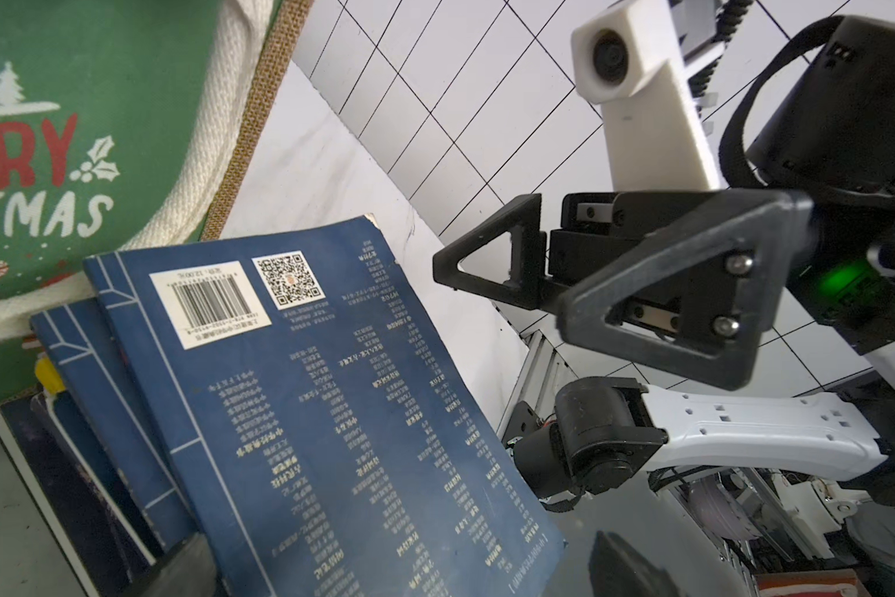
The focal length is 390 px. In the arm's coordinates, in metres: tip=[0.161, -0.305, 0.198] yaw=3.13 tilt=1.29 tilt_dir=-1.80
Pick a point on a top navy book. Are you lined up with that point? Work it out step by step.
Top navy book: at (382, 537)
Going straight down, the gripper lands at: (304, 587)
Gap right in the picture ≈ 0.026 m
Gap up in the picture ≈ 0.016 m
Picture right, in the arm's axes = (cos(yaw), sin(yaw)) = (cos(3.13), sin(3.13)) = (-1.000, 0.012)
Picture up, in the arm's axes = (-sin(yaw), cos(yaw)) = (-0.012, -1.000)
Move = gap right · picture right + gap up · picture up = 0.026 · (-1.000, 0.012) + 0.016 · (-0.012, -1.000) = (-0.026, -0.016) m
Target = tip + move = (0.161, -0.305) + (-0.026, -0.016) = (0.135, -0.321) m
Length of the move = √((-0.026)² + (-0.016)²) = 0.031 m
Lined up (within 0.02 m)? 0.031 ≥ 0.02, so no
